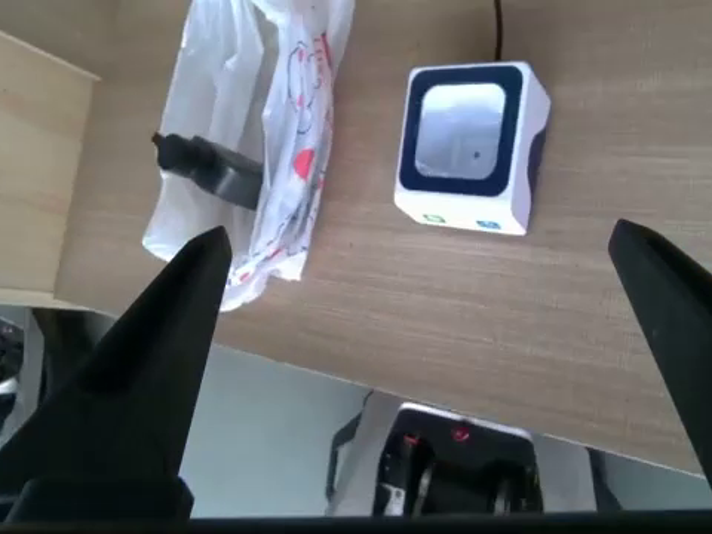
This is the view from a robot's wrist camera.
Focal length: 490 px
From the viewpoint of this photo, the point at (x=677, y=178) is 31.9 centimeters away.
Along the camera's viewing axis, the point at (x=106, y=64) is 72.3 centimeters out.
The point at (x=338, y=189) lies at roughly 47.2 centimeters from the camera.
The estimated depth of the point at (x=432, y=333) from the camera is 40.0 centimeters.
